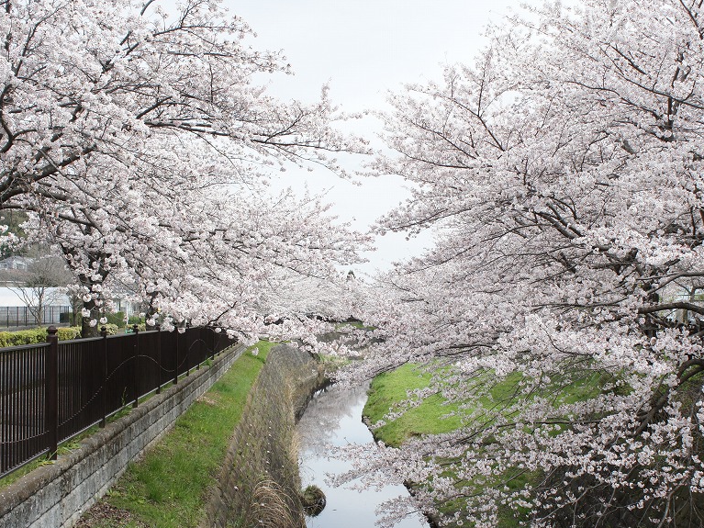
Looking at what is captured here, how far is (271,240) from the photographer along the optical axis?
968 cm

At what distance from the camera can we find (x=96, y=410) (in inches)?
338

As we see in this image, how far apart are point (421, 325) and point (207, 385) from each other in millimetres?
10768

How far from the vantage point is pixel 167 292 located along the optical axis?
9459 millimetres

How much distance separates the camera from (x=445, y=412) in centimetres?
2128

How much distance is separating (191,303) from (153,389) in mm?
4091

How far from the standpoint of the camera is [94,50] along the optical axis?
870 centimetres

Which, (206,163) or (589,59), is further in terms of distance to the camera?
(206,163)

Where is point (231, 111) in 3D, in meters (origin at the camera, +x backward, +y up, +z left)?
(-9.84, 2.20, 1.73)

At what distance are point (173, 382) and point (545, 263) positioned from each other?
29.6 ft

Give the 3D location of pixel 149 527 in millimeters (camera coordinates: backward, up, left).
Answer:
(-7302, -2972, 2273)

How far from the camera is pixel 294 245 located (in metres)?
10.3

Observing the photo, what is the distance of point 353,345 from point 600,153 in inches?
214

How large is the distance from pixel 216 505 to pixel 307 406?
2284 cm

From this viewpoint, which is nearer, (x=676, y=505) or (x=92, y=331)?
(x=676, y=505)

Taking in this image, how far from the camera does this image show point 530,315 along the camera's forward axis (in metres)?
7.58

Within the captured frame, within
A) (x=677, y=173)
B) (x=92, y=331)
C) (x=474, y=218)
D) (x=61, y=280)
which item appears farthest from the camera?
(x=61, y=280)

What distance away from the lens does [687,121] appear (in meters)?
7.82

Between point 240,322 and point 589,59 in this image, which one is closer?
point 589,59

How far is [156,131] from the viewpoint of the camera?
34.7ft

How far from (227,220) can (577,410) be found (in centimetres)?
589

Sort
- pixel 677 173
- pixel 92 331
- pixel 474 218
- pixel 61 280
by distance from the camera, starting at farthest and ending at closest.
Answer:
pixel 61 280, pixel 92 331, pixel 474 218, pixel 677 173

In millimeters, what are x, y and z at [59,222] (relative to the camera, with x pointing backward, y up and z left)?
(-10261, 597, 4408)
